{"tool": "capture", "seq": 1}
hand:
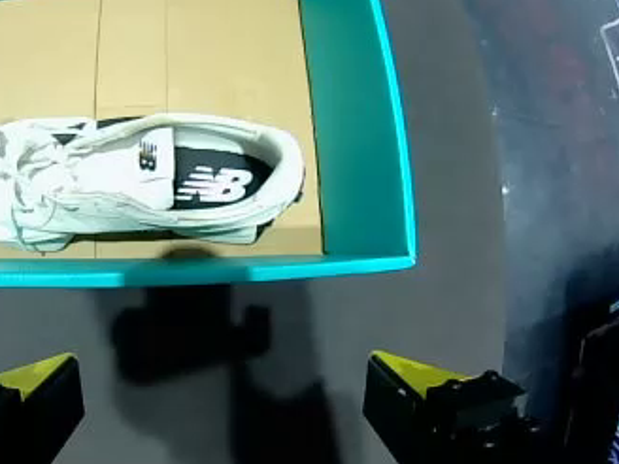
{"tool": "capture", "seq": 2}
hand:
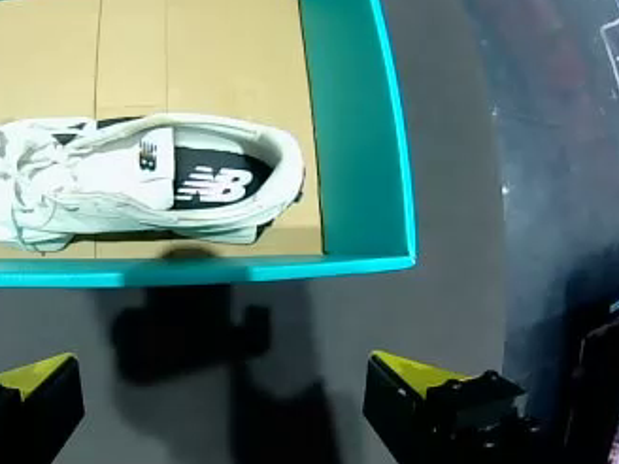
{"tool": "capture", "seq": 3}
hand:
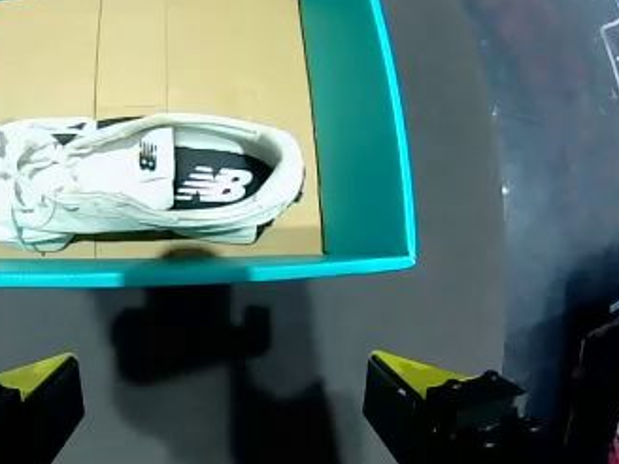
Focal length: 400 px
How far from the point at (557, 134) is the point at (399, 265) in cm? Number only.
202.4
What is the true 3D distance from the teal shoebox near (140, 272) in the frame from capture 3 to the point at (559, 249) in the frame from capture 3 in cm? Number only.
202.8
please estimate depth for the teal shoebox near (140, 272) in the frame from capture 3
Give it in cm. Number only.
19.6
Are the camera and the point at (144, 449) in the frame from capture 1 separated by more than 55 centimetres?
no
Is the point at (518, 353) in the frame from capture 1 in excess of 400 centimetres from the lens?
no
